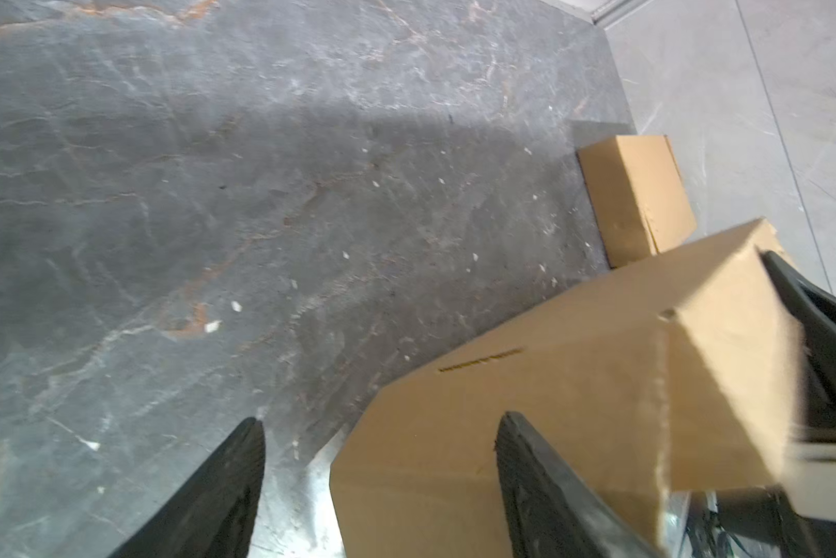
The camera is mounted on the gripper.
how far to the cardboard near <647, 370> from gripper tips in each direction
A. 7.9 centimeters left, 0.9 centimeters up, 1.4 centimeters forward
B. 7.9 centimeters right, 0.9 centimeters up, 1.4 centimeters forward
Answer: B
